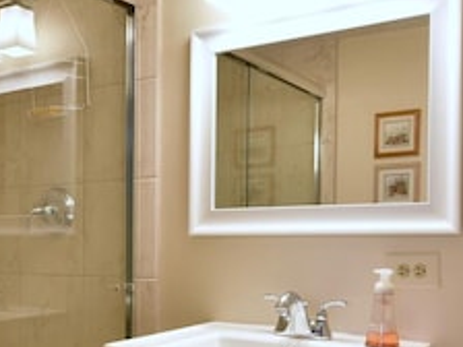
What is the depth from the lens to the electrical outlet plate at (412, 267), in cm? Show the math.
Opposite edges: (385, 264), (440, 264)
True size parallel to the image plane ≈ 13.7 cm
Size in the image = 440 - 385 = 55 px
Focal length ≈ 600 px
Distance = focal length * true size / size in the image = 600 * 13.7 / 55 = 149.5 cm
